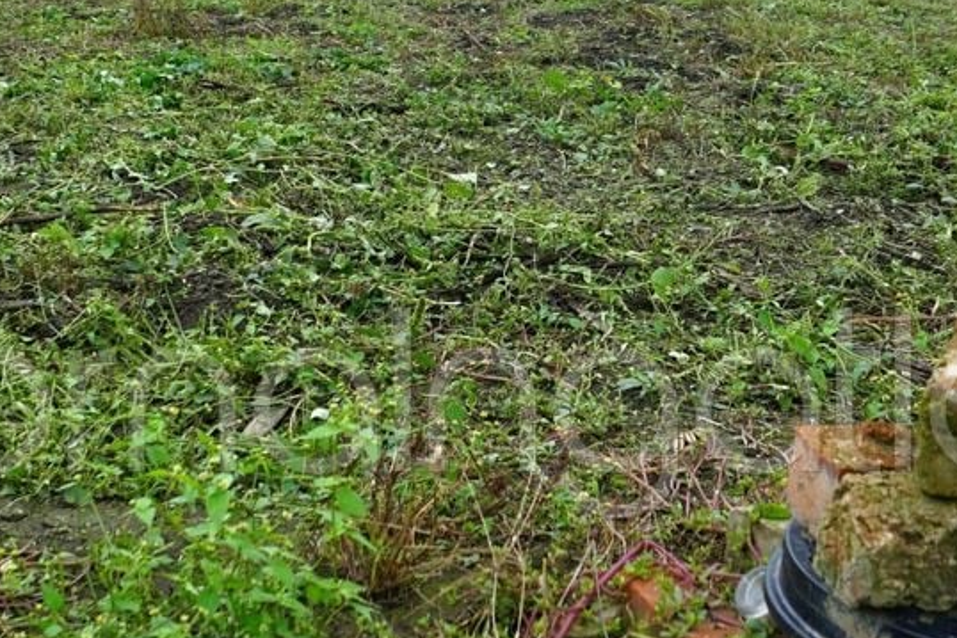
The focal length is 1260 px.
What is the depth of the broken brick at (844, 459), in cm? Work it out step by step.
Edges: (790, 513), (908, 428)
True size ~ 15.9 cm
Size in pixels = sqrt((908 - 790)**2 + (513 - 428)**2) = 145 px
Depth = focal length * true size / size in pixels = 1260 * 15.9 / 145 = 138.2 cm
